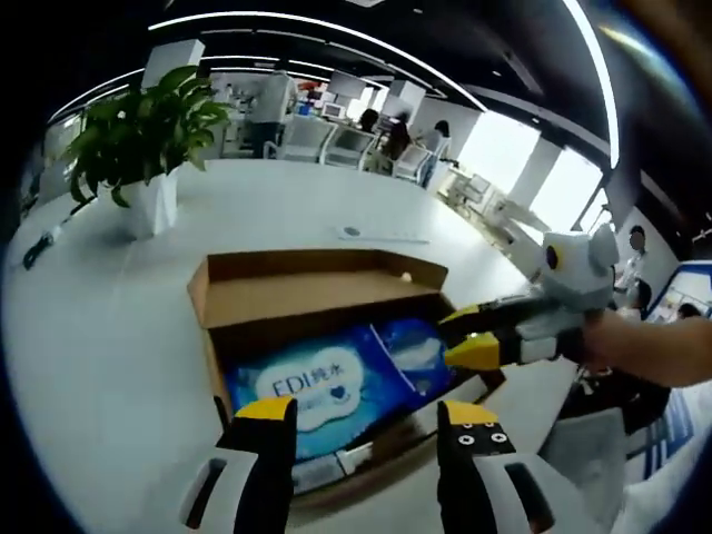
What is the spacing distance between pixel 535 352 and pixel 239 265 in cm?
36.3

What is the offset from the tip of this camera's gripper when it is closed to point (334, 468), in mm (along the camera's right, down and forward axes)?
(-27, 109, 43)

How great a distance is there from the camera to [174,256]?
0.30m

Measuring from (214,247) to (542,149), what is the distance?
510.2 centimetres

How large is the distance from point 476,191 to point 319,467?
4.84 m

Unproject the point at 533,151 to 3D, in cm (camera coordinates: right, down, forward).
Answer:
(317.7, -267.9, 306.8)

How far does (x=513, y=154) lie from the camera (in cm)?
342.1

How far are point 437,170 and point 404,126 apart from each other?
1278mm

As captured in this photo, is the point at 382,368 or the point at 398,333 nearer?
the point at 382,368

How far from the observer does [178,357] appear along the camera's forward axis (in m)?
0.21

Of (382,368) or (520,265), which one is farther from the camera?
(520,265)

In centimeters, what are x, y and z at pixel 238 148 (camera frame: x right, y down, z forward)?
(-155.2, -172.4, 213.4)

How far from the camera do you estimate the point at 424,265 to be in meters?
0.36

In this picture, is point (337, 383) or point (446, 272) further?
point (446, 272)

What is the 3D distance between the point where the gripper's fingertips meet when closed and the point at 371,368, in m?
0.12

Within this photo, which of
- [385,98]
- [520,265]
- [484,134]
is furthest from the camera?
[484,134]

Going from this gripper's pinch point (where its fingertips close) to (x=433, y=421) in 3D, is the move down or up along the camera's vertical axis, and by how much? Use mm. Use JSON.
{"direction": "down", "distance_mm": 76}

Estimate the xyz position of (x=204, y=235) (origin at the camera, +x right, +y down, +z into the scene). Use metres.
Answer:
(-0.316, -0.109, 0.366)

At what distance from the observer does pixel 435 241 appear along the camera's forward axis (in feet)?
2.22

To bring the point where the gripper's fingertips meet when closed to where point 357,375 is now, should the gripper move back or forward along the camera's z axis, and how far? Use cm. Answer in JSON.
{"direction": "forward", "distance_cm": 10.9}

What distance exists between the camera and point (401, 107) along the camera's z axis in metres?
2.80

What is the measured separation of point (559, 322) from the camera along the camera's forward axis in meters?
0.16

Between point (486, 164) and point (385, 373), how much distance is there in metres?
5.22

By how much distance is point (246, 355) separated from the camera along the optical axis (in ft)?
0.68

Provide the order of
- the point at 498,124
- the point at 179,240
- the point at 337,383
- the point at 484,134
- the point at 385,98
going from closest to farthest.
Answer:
the point at 337,383, the point at 179,240, the point at 385,98, the point at 498,124, the point at 484,134

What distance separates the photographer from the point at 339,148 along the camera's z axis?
6.913ft

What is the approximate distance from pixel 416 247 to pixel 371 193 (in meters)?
0.34
